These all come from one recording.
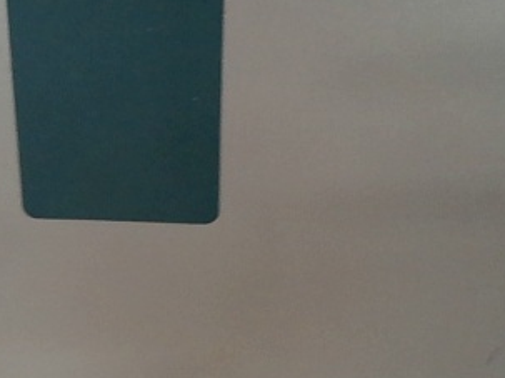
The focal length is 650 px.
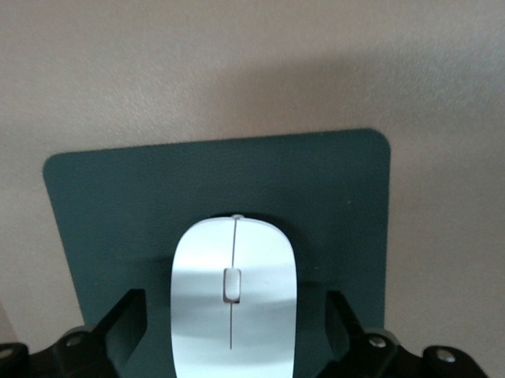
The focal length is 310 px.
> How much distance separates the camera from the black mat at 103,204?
Approx. 5.9 in
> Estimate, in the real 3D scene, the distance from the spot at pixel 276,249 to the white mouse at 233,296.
Approx. 1.1 in
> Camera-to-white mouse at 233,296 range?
Approx. 5.2 in
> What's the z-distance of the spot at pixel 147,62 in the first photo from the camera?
Approx. 19.5 in
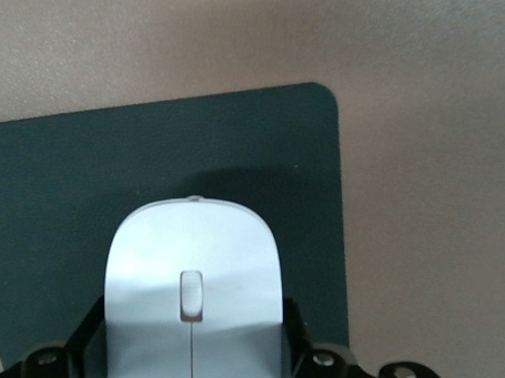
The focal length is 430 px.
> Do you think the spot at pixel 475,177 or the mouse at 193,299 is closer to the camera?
The mouse at 193,299
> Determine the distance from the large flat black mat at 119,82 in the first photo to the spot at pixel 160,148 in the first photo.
Approx. 2.4 in
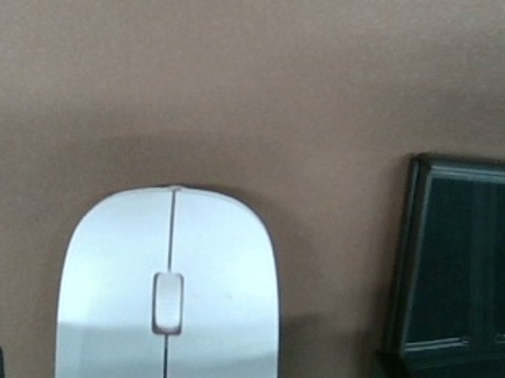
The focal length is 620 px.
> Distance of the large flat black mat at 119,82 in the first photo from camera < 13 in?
Nope
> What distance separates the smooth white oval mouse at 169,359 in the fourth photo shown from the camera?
Approx. 6.1 in
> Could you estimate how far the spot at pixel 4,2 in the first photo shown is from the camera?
Approx. 19.0 in
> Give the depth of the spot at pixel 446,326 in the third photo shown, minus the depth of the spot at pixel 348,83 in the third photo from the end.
3.1 in
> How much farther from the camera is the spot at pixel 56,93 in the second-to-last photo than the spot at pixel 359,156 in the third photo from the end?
1.1 in
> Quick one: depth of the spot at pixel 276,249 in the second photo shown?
Approx. 5.2 in
